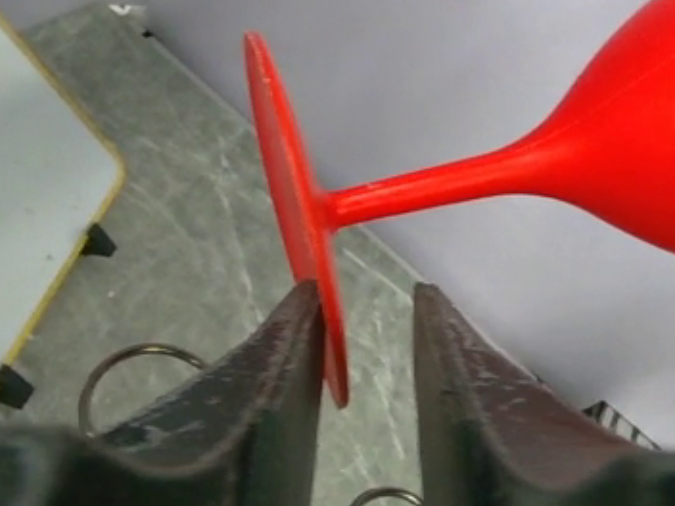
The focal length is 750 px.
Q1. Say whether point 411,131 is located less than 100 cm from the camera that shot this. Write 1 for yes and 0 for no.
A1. 1

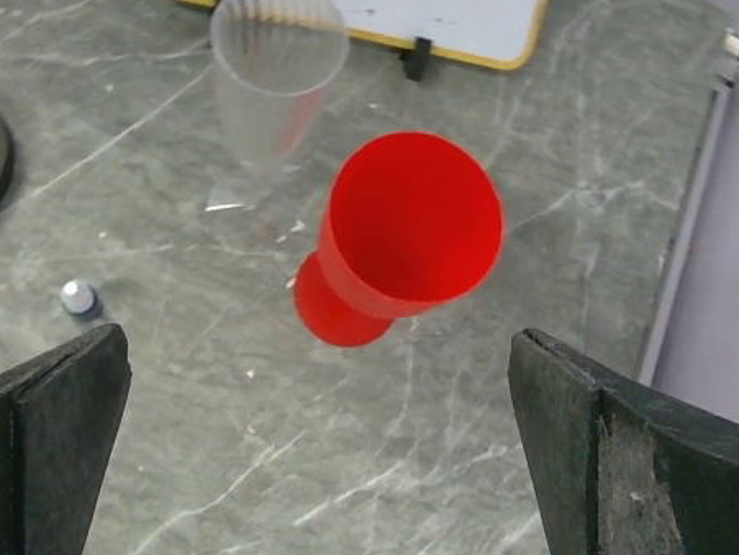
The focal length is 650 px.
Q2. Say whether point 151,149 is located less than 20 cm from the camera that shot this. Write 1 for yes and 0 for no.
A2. 0

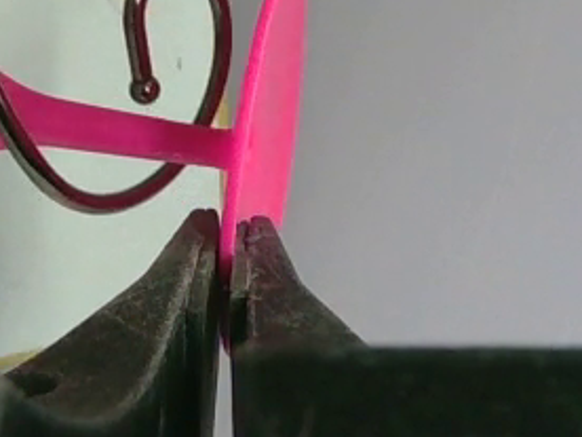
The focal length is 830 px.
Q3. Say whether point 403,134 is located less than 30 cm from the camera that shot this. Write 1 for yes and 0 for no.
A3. 0

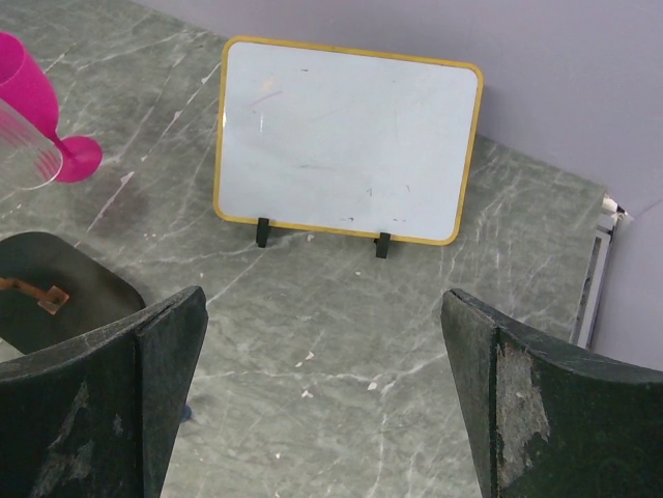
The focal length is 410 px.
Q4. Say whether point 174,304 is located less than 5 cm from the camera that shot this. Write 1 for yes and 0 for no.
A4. 0

